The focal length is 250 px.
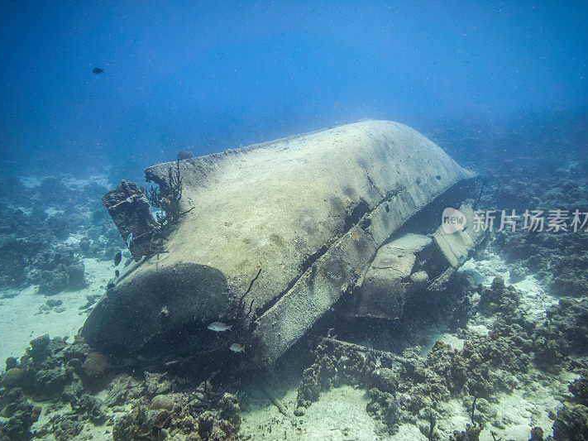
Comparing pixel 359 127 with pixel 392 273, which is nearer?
pixel 392 273

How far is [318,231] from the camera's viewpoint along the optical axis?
16.9 feet

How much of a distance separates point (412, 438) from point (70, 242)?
1965 cm

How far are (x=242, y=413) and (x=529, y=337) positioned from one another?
589 cm

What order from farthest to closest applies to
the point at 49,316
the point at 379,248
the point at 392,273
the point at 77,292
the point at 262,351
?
the point at 77,292
the point at 49,316
the point at 379,248
the point at 392,273
the point at 262,351

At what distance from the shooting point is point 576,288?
6.85m

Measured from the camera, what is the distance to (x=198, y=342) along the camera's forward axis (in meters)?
4.04

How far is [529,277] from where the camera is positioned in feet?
26.8

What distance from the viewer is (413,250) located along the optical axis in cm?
579

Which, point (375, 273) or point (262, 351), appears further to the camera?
point (375, 273)

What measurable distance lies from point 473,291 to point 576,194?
10.9m

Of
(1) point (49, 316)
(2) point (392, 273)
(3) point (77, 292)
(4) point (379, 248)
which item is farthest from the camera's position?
(3) point (77, 292)

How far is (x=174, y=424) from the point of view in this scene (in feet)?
10.8

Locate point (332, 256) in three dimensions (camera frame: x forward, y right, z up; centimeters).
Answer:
(487, 72, -68)

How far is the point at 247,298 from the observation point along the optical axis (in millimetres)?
3975

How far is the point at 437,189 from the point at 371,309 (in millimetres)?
6479

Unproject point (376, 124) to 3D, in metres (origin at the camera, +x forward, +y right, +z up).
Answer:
(10.54, 3.42, 3.98)

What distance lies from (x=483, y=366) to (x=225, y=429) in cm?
432

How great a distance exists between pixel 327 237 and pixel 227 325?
2501mm

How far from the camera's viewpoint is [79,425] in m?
4.05

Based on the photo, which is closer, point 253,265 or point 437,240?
point 253,265

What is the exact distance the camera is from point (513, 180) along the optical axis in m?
16.6

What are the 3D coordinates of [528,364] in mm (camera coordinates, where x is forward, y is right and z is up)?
(4712, 4350, -2667)
